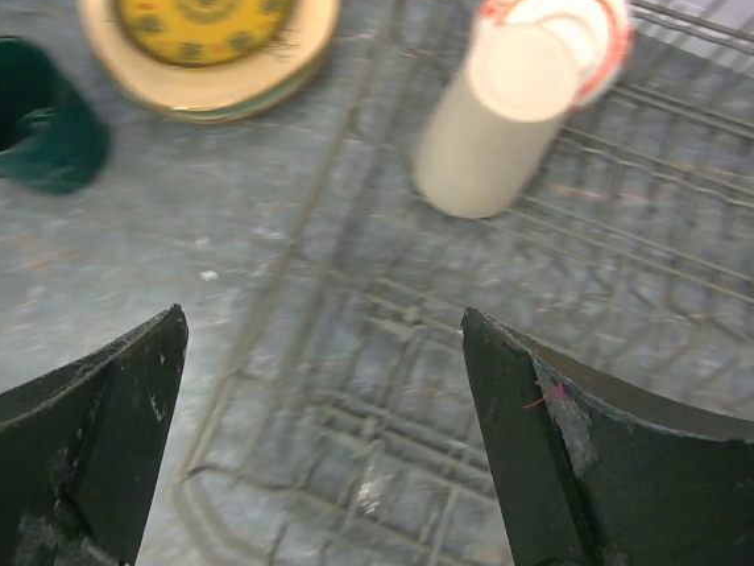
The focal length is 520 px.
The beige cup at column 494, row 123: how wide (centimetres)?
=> 6.7 centimetres
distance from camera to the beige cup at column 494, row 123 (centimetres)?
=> 27.8 centimetres
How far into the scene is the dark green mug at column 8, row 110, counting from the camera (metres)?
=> 0.392 metres
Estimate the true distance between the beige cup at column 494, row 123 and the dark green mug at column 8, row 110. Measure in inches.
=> 14.1 inches
